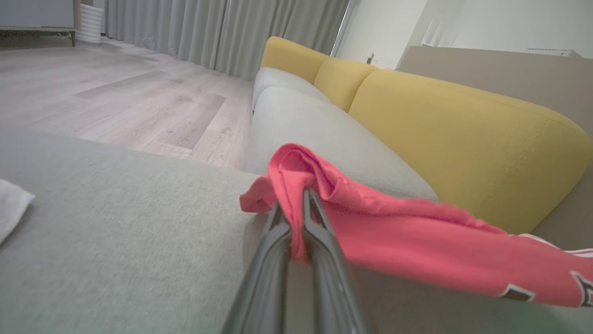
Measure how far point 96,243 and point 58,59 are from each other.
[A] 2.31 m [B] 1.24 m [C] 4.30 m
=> A
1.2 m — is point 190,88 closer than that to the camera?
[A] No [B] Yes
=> A
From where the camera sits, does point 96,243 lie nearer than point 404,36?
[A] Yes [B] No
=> A
